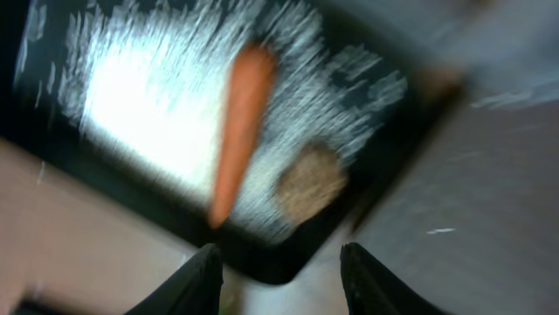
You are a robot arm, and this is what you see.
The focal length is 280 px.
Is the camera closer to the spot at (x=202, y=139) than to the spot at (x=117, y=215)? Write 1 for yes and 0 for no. 1
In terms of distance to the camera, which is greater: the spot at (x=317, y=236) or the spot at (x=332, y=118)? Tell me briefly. Looks like the spot at (x=317, y=236).
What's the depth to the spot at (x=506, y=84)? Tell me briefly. 19.1 centimeters, roughly.
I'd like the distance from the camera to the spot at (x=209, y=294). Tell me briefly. About 8.2 centimeters.
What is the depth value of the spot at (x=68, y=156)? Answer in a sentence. It's 23.3 centimeters away.
